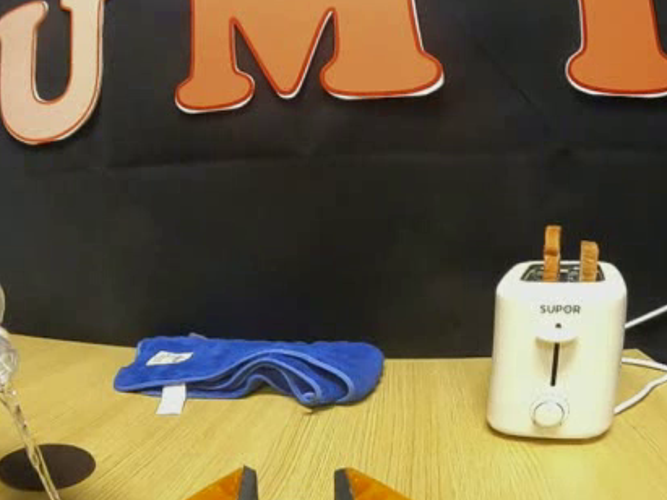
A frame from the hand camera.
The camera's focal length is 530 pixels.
**Question:** The surface at (159, 465) is how far from the camera, in m?
**Answer:** 0.395

**Question:** depth from camera for the surface at (461, 421)
Give it in m.
**Answer:** 0.464

**Question:** how far between the surface at (140, 150) and the surface at (226, 18)
Give it in m.
**Answer:** 0.239

